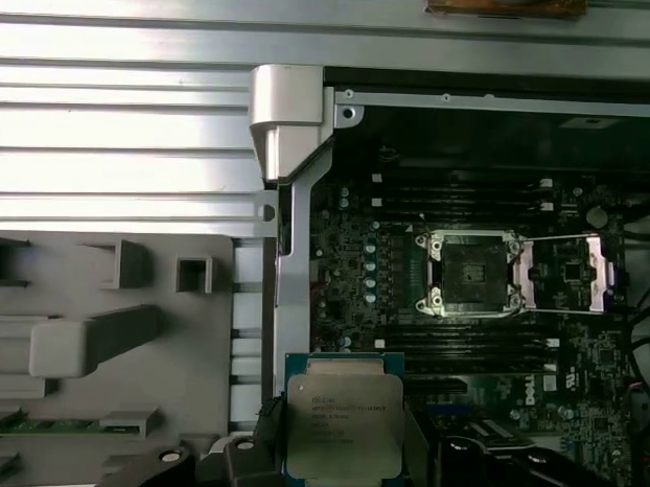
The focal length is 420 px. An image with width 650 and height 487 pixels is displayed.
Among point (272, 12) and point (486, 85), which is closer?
point (486, 85)

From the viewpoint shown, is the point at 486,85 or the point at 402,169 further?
the point at 402,169

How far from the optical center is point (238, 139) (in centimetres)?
36.9

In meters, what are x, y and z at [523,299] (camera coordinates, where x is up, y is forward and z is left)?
(-0.048, 0.357, -0.171)

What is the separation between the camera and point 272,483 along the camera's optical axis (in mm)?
89

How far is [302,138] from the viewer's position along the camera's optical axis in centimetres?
20.5

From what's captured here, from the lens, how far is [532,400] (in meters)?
0.35

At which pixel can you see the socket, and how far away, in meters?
[473,273], 0.359 meters

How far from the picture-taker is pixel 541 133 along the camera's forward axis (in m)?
0.28

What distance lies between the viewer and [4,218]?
0.35 metres

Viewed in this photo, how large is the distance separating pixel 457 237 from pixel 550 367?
0.429 ft

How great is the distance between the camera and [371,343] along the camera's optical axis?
34.5 cm

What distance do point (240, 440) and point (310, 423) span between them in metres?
0.04

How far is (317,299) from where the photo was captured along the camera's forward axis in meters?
0.34

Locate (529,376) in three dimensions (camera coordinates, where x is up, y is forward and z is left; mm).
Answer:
(-116, 357, -177)

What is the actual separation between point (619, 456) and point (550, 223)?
21.2cm

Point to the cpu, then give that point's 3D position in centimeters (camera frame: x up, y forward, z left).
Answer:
[345,423], at (-6.6, 15.0, -0.7)

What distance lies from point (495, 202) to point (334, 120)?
215 millimetres

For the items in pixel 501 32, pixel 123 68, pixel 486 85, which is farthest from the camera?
pixel 501 32
